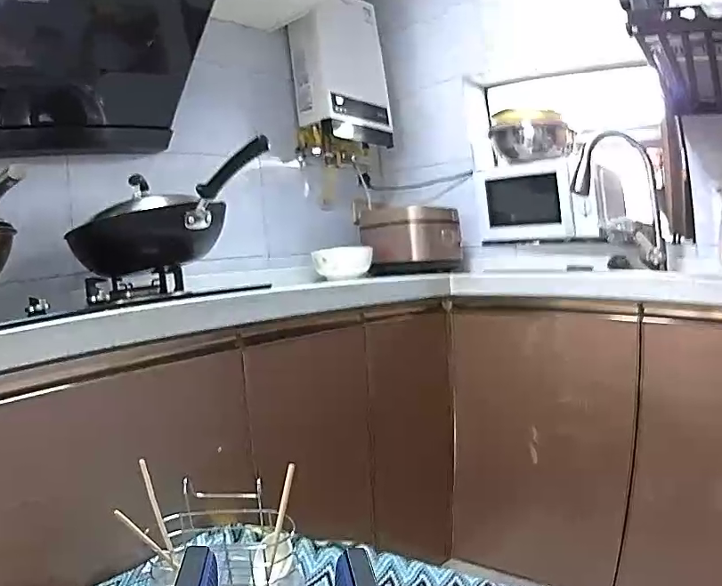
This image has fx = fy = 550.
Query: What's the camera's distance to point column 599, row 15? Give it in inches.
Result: 57.4 inches
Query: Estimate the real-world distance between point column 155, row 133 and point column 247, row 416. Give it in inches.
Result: 31.5 inches
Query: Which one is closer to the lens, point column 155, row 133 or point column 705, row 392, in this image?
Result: point column 705, row 392
